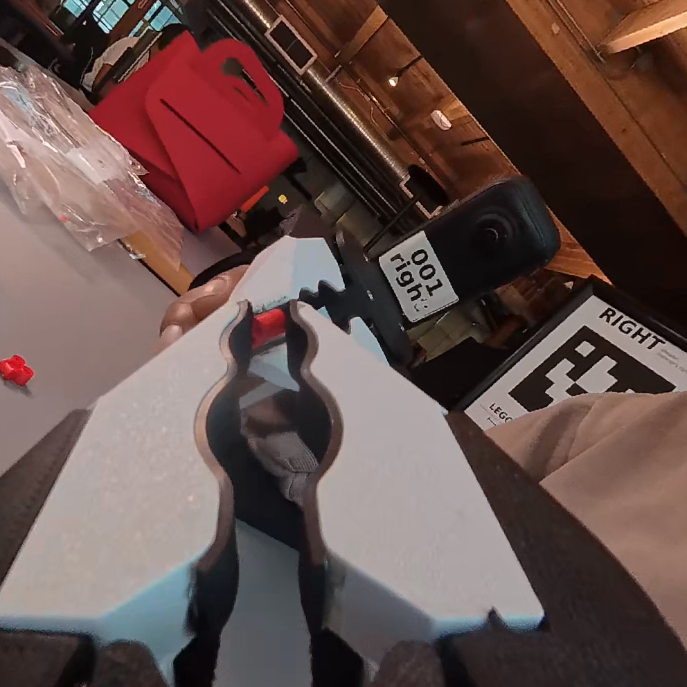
Q1. Order pixel [401, 256] and pixel [130, 270] by distance to the camera: which is closest?
1. pixel [130, 270]
2. pixel [401, 256]
A1. 2

Q2. Order pixel [679, 100] and pixel [625, 462] by distance to the camera: which is closest?
1. pixel [625, 462]
2. pixel [679, 100]
A2. 1

Q3. Order pixel [441, 416] and pixel [570, 501] by distance to the camera: which is closest?
1. pixel [441, 416]
2. pixel [570, 501]
A3. 1

Q4. What's the distance from my viewpoint to pixel [138, 387]?
1. 395 millimeters
2. 196 millimeters
3. 97 millimeters
4. 48 millimeters
A4. 3

Q5. Between pixel [401, 256] and pixel [679, 100], what's the distance?
1. 1292 millimeters
2. 4799 millimeters
3. 9249 millimeters
4. 2490 millimeters
A5. 2

Q6. how far pixel [625, 462] from pixel [570, 501]
1. 23 millimeters
2. 43 millimeters
3. 143 millimeters
4. 78 millimeters
A6. 2

Q7. In the actual world, pixel [138, 387] is how far from pixel [441, 416]?
1. 235 millimeters
2. 54 millimeters
3. 88 millimeters
4. 144 millimeters
A7. 2

